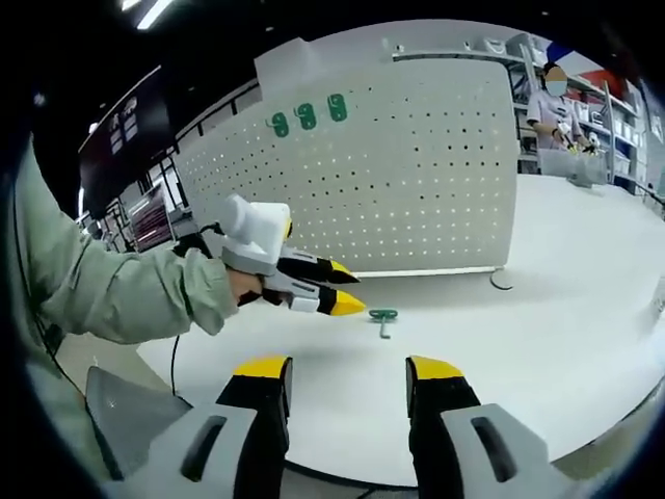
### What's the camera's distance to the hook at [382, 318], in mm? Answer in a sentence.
In this image, the depth of the hook at [382, 318] is roughly 326mm.

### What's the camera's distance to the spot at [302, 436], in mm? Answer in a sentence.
In this image, the depth of the spot at [302, 436] is roughly 192mm.

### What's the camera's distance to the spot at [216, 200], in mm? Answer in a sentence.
In this image, the depth of the spot at [216, 200] is roughly 429mm.

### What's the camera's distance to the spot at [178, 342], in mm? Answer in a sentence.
In this image, the depth of the spot at [178, 342] is roughly 360mm.

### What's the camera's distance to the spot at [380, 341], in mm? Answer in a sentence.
In this image, the depth of the spot at [380, 341] is roughly 298mm.

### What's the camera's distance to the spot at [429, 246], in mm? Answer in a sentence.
In this image, the depth of the spot at [429, 246] is roughly 367mm.

